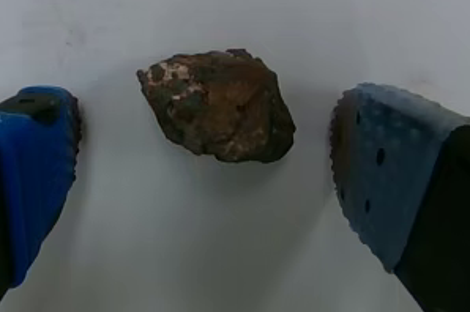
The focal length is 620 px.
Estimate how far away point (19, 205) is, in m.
0.107
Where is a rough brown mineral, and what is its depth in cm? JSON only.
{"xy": [218, 106], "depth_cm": 9.7}
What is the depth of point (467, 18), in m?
0.111
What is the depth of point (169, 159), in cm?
11.9
